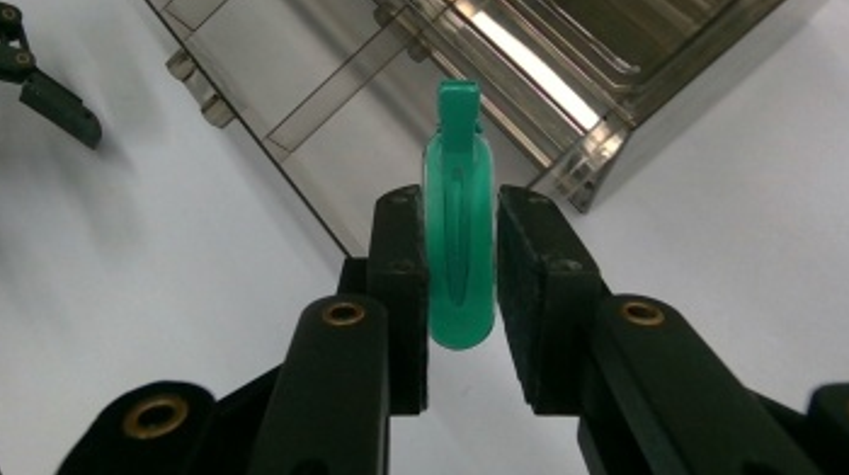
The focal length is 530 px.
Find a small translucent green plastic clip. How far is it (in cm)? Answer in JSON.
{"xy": [457, 158], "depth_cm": 9.6}
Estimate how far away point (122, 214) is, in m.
0.275
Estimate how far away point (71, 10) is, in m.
0.314
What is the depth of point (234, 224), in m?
0.262
